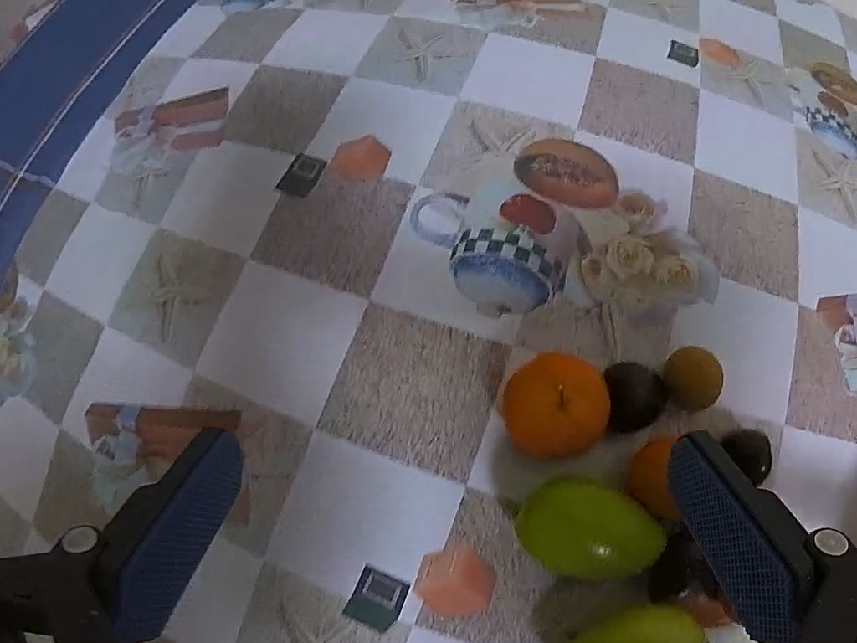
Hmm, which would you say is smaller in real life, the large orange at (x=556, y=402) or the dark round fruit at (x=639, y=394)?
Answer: The dark round fruit
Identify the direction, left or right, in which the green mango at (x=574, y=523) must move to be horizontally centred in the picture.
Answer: Left
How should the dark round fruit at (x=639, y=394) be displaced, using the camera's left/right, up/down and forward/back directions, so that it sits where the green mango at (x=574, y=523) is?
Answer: 3.0 centimetres to the left, 3.8 centimetres down and 2.8 centimetres back
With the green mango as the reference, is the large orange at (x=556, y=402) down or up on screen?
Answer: Up
